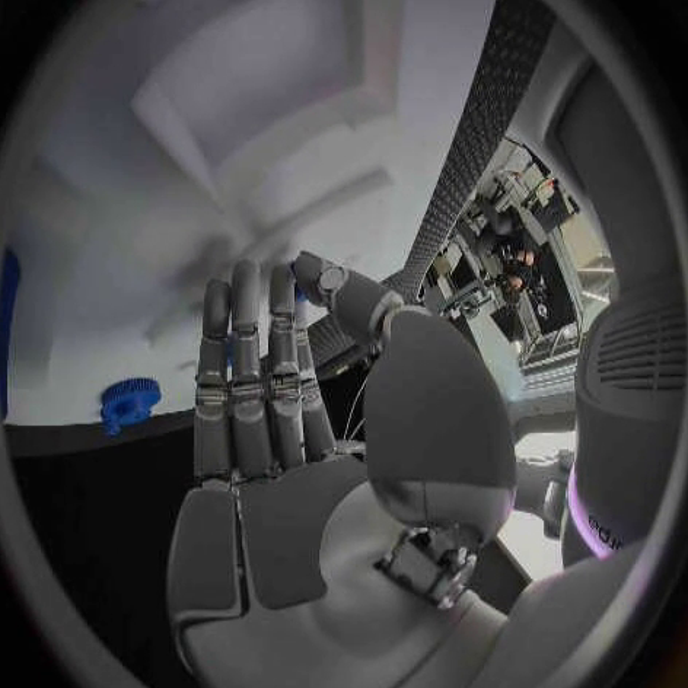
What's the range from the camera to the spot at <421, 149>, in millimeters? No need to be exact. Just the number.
93
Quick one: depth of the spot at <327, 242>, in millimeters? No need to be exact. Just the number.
124
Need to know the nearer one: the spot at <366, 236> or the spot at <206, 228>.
spot at <206, 228>
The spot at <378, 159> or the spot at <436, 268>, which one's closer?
spot at <378, 159>
